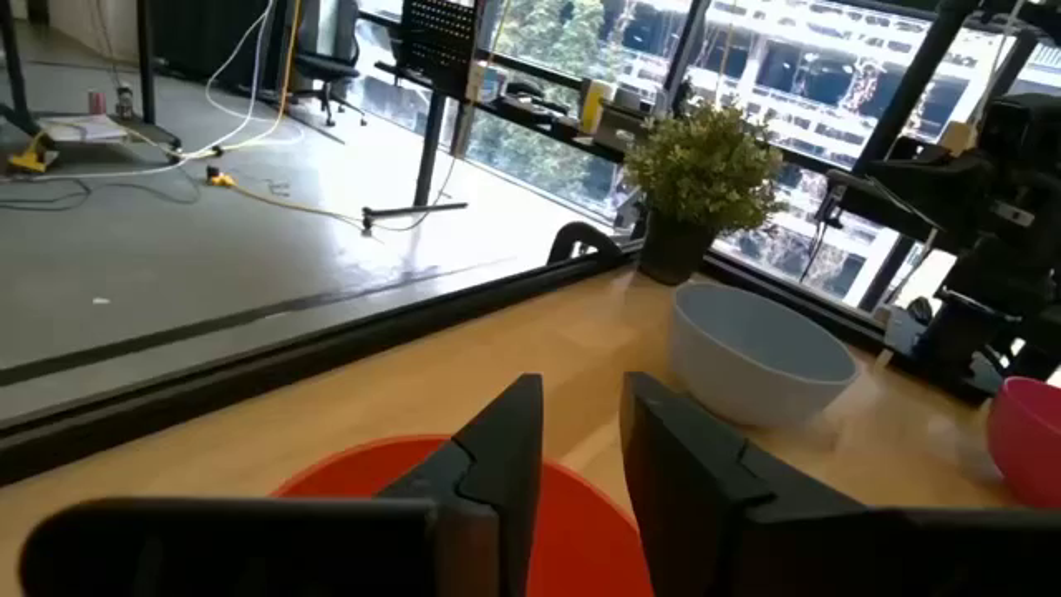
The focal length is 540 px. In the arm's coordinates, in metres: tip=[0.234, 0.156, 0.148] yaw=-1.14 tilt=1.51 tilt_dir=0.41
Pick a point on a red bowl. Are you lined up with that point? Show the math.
Red bowl: pixel (587, 558)
Going straight down, the gripper lands: below the picture
Gap right in the picture ≈ 0.043 m
Gap up in the picture ≈ 0.063 m
Picture right, in the arm's axes = (cos(yaw), sin(yaw)) = (cos(-1.14), sin(-1.14)) = (0.418, -0.909)
Picture up, in the arm's axes = (-sin(yaw), cos(yaw)) = (0.909, 0.418)
Move = gap right × picture right + gap up × picture up = 0.043 × (0.418, -0.909) + 0.063 × (0.909, 0.418) = (0.075, -0.013) m
Target = tip + move = (0.234, 0.156) + (0.075, -0.013) = (0.309, 0.143) m
Length of the move = √(0.075² + (-0.013)²) = 0.076 m
Lined up (within 0.02 m)? 0.076 ≥ 0.02, so no
